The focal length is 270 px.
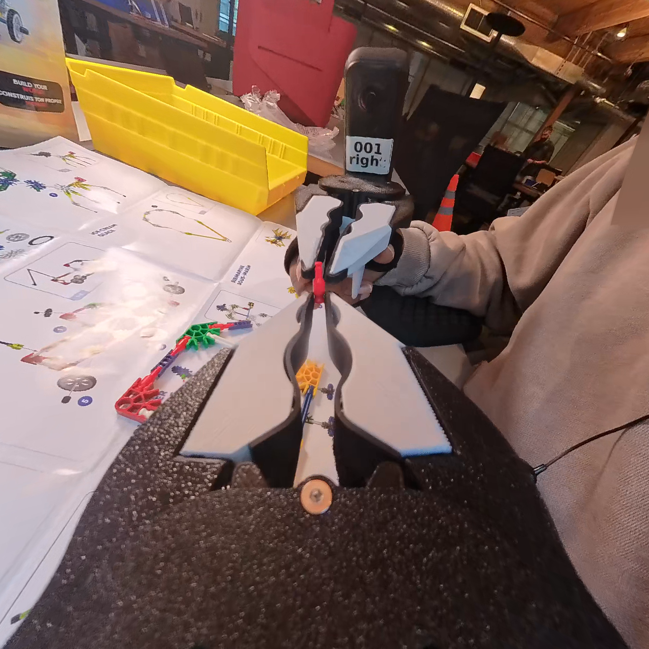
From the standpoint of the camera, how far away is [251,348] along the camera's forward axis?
0.096 m

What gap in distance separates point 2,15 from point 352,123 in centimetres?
40.6

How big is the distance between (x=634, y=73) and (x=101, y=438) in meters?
7.421

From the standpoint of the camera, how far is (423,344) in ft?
1.046

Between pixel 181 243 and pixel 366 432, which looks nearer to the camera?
pixel 366 432

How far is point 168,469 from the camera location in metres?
0.060

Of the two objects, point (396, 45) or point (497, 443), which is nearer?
point (497, 443)

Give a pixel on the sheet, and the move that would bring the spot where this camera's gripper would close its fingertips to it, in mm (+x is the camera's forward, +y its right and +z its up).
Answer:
(105,263), offset (101, -203, 42)

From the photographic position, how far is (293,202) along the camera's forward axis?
20.86 inches

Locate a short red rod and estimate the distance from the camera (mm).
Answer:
[317, 281], 140 mm

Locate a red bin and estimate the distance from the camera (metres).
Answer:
(291, 52), 0.780 metres

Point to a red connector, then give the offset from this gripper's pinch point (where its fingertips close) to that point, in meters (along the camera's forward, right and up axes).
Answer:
(138,400), offset (0.020, -0.118, -0.063)

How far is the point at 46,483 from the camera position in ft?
0.441

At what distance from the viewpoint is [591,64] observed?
439.9cm

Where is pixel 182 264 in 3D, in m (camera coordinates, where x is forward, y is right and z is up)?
(0.289, -0.151, 0.064)

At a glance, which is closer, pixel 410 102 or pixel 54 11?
pixel 54 11

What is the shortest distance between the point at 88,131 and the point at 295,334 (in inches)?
24.20

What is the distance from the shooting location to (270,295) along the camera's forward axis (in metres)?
0.300

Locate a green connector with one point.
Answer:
(200, 334)

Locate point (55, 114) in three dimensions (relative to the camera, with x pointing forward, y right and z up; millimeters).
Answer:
(358, -354, 277)

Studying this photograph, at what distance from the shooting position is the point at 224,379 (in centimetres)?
8.3

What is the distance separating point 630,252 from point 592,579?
21.5cm
